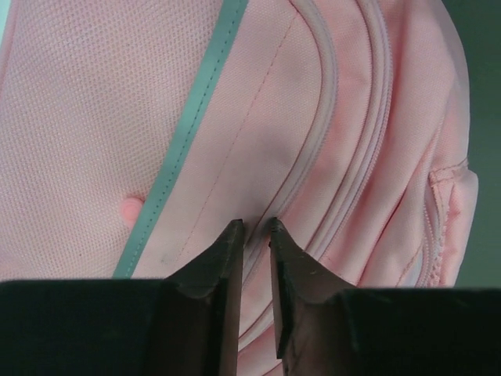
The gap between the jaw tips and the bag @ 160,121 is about 7 centimetres.
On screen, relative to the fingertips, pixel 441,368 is lower.
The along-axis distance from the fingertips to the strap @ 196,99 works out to 4 centimetres.
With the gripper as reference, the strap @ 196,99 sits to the left.
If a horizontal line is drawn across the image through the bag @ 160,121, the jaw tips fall below it.
